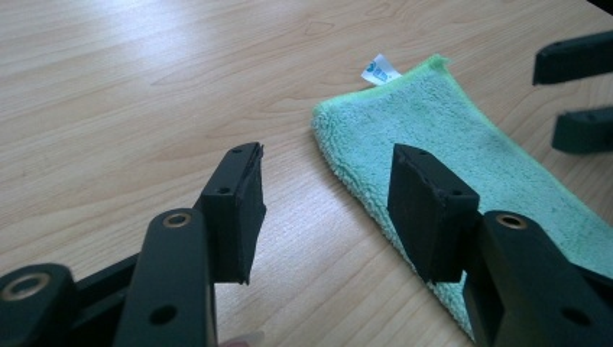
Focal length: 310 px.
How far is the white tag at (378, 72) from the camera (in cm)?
23.2
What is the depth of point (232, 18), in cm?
24.9
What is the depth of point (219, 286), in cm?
14.6
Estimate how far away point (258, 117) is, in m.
0.201
